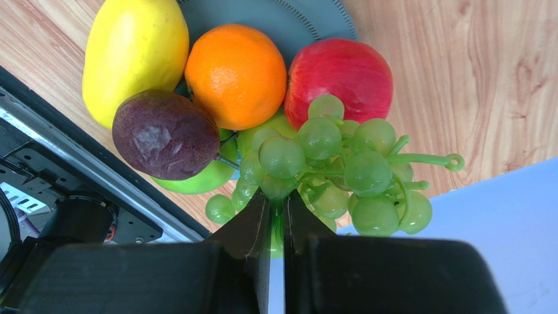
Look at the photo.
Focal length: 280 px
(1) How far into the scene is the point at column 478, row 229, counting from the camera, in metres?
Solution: Relative to the camera, the point at column 478, row 229 sits at a depth of 0.405 meters.
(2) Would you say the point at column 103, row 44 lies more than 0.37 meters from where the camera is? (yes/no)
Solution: no
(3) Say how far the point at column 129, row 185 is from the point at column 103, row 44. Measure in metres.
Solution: The 3D distance between the point at column 129, row 185 and the point at column 103, row 44 comes to 0.240 meters.
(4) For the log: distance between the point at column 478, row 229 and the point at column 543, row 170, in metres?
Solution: A straight line from the point at column 478, row 229 to the point at column 543, row 170 would be 0.130 meters long.
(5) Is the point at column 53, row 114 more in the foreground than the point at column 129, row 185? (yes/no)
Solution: yes
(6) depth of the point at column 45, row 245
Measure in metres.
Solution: The point at column 45, row 245 is at a depth of 0.257 meters.
